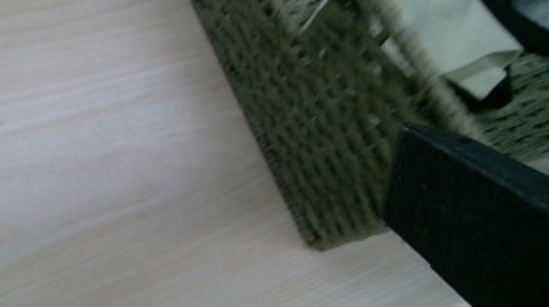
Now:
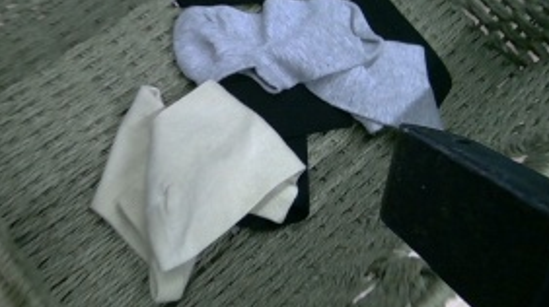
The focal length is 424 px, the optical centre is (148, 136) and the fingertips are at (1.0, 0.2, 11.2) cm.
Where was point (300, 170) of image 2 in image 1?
[513, 48]
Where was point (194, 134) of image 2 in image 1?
out of view
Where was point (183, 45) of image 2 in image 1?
out of view
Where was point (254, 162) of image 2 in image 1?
[471, 30]
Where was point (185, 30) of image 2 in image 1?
out of view
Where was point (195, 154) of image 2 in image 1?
[423, 0]
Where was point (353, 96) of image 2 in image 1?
out of view
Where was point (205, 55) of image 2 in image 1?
out of view
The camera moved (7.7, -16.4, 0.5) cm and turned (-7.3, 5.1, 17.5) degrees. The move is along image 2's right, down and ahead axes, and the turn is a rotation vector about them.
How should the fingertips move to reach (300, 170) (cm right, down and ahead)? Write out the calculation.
Match in image 1: (513, 48)
Lens distortion: small
Corrected for the turn = (513, 48) rotated by (7.3, -5.1, -17.5) degrees = (419, -102)
Disparity in y = -102 - 170 = -272 px
Pixels from centre = -102 - 136 = -238 px
Depth = (focal length * move down - pixels from centre * move ahead) / disparity = (424 * (-16.4) - (-238) * 0.5) / (-272) = (-6953.6 - (-119)) / (-272) = -6834.6 / (-272) = 25.1 cm
Right of the camera = (x - centre x) * depth / focal length = (300 - 148) * 25.1 / 424 = 9.0 cm
Down from the camera = (y - centre y) * depth / focal length = (170 - 136) * 25.1 / 424 = 2.0 cm
From the fingertips = (right, down, depth) - fingertips = (9.0, 2.0, 25.1) - (1.0, 0.2, 11.2) = (8.0, 1.8, 13.9) cm
Would the fingertips close on that exact spot? no
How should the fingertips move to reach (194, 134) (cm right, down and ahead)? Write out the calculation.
Match in image 1: out of view, so can't triangulate
Depth ≈ 24.6 cm
Right of the camera = (x - centre x) * depth / focal length = (194 - 148) * 24.6 / 424 = 2.7 cm
Down from the camera = (y - centre y) * depth / focal length = (134 - 136) * 24.6 / 424 = -0.1 cm
From the fingertips = (right, down, depth) - fingertips = (2.7, -0.1, 24.6) - (1.0, 0.2, 11.2) = (1.7, -0.3, 13.4) cm
Would the fingertips close on that exact spot? no
